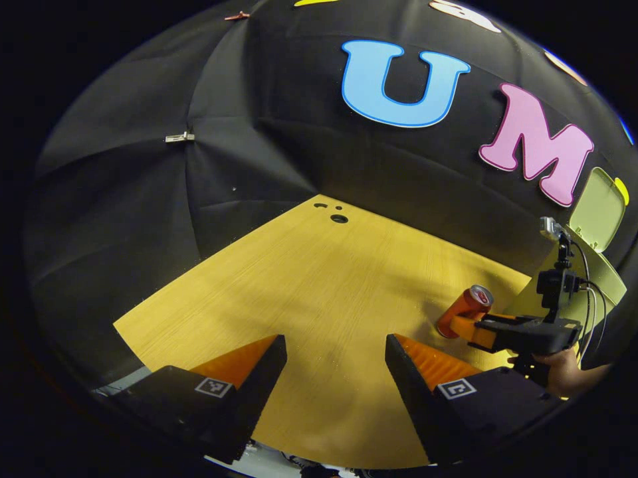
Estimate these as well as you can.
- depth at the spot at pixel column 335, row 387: 8.6 in
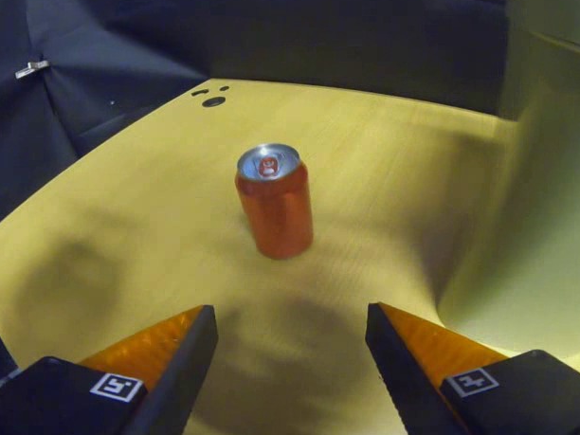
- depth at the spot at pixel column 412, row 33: 14.6 in
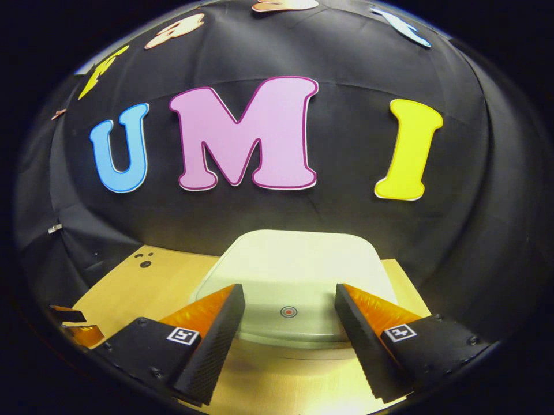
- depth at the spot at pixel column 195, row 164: 16.4 in
